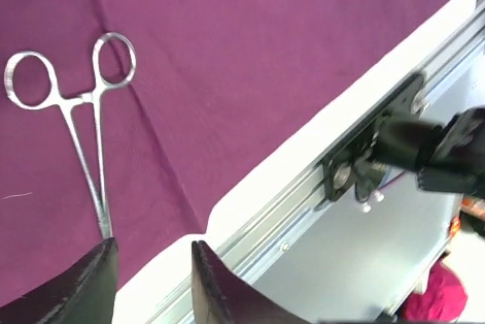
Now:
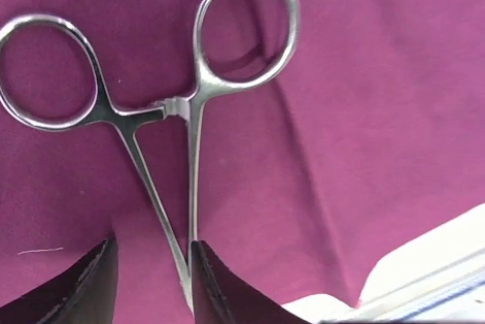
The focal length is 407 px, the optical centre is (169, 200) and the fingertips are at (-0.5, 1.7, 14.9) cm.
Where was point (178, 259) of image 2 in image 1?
[96, 201]
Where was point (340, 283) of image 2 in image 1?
[194, 223]
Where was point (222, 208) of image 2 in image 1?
[115, 166]
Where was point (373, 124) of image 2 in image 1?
[180, 113]
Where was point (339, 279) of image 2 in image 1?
[192, 219]
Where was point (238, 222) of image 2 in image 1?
[126, 176]
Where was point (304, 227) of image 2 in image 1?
[162, 179]
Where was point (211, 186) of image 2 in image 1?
[108, 148]
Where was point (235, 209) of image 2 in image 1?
[122, 167]
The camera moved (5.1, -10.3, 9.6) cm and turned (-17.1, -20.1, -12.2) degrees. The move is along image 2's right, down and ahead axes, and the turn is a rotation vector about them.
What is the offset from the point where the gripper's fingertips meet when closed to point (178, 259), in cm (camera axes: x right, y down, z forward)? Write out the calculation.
Same point in image 1: (96, 201)
Lens distortion: small
With the camera's turn undone = (96, 201) rotated by (17.1, 20.1, 12.2) degrees = (255, 75)
Disparity in y = 75 - 259 = -184 px
Pixels from centre = 75 - 200 = -125 px
Depth = (focal length * move down - pixels from centre * move ahead) / disparity = (407 * (-10.3) - (-125) * 9.6) / (-184) = (-4192.1 - (-1200)) / (-184) = -2992.1 / (-184) = 16.3 cm
Right of the camera = (x - centre x) * depth / focal length = (178 - 169) * 16.3 / 407 = 0.4 cm
Down from the camera = (y - centre y) * depth / focal length = (259 - 200) * 16.3 / 407 = 2.4 cm
From the fingertips = (right, down, depth) - fingertips = (0.4, 2.4, 16.3) - (-0.5, 1.7, 14.9) = (0.9, 0.7, 1.4) cm
Would closing now pinch that exact spot? maybe
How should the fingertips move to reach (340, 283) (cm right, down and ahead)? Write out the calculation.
Same point in image 1: (194, 223)
Lens distortion: small
With the camera's turn undone = (194, 223) rotated by (17.1, 20.1, 12.2) degrees = (357, 118)
Disparity in y = 118 - 283 = -165 px
Pixels from centre = 118 - 200 = -82 px
Depth = (focal length * move down - pixels from centre * move ahead) / disparity = (407 * (-10.3) - (-82) * 9.6) / (-165) = (-4192.1 - (-787.2)) / (-165) = -3404.9 / (-165) = 20.6 cm
Right of the camera = (x - centre x) * depth / focal length = (340 - 169) * 20.6 / 407 = 8.7 cm
Down from the camera = (y - centre y) * depth / focal length = (283 - 200) * 20.6 / 407 = 4.2 cm
From the fingertips = (right, down, depth) - fingertips = (8.7, 4.2, 20.6) - (-0.5, 1.7, 14.9) = (9.2, 2.5, 5.7) cm
Would closing now pinch that exact spot? no
